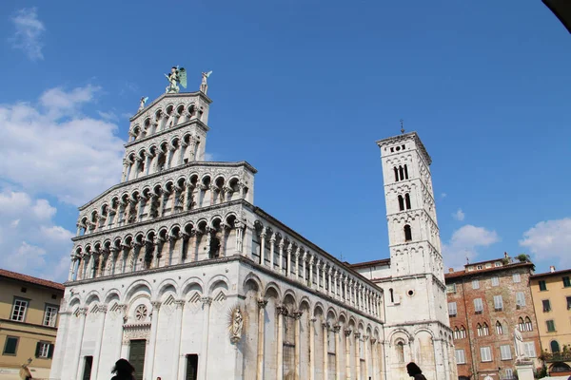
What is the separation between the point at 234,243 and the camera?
28.5m

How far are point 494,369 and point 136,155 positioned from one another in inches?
1732

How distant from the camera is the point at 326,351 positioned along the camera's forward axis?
35.7 m

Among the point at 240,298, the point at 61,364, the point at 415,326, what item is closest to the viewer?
the point at 240,298

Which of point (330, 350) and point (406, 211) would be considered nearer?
point (330, 350)

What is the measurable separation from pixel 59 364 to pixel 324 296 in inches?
784

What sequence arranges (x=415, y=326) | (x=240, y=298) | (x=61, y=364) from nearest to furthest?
(x=240, y=298)
(x=61, y=364)
(x=415, y=326)

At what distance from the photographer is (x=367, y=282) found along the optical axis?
48250 mm

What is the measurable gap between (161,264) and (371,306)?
25.4 m

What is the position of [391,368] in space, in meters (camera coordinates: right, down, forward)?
(10.86, 18.26, 47.38)

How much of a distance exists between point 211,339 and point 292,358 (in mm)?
7132

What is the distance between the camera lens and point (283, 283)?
3159 centimetres

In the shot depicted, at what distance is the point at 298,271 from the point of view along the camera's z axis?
3488 centimetres

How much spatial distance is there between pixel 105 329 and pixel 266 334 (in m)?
11.3

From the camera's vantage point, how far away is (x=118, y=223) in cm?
3475

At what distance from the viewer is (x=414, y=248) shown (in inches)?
2012

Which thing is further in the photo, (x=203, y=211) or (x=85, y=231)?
(x=85, y=231)

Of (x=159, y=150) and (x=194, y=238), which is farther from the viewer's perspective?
(x=159, y=150)

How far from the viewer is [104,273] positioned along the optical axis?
33.7 m

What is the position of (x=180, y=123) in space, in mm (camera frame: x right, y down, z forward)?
(-8073, -5077, 35531)

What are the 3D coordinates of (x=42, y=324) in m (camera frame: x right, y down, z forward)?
(-20.55, 11.38, 39.12)

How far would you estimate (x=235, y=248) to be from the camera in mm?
28156

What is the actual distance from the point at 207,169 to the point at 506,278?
3978 centimetres
